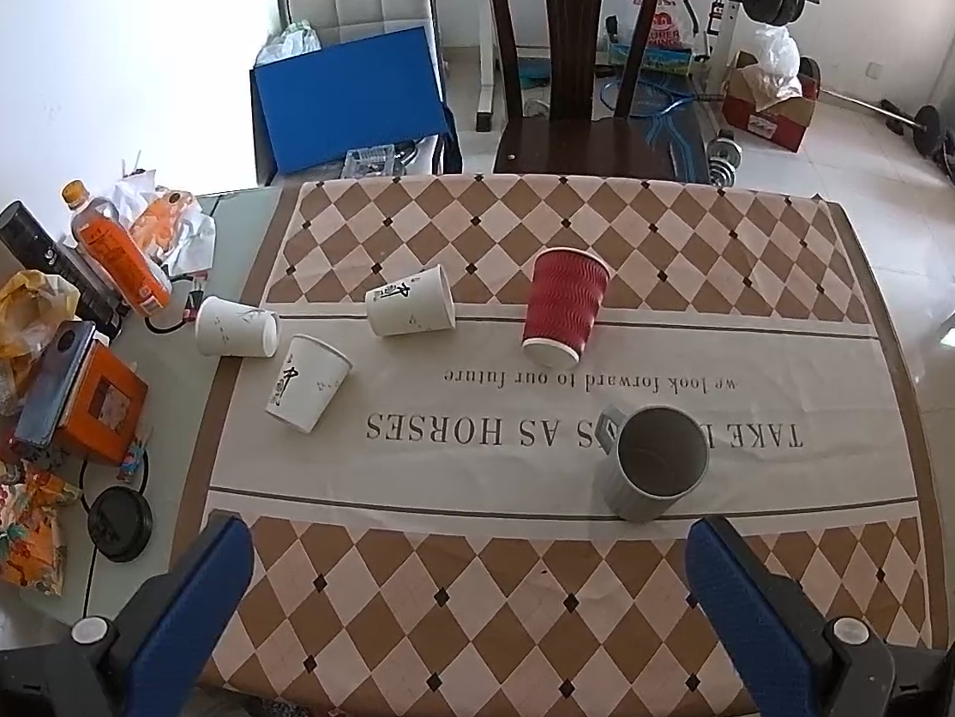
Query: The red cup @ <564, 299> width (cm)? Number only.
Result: 7.3
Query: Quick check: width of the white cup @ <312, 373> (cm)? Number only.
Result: 6.2
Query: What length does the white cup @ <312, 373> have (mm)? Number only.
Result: 91
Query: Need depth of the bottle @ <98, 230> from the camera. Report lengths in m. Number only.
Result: 0.503
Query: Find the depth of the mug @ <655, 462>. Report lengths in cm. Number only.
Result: 46.9
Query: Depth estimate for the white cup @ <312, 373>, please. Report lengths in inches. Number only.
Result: 20.6
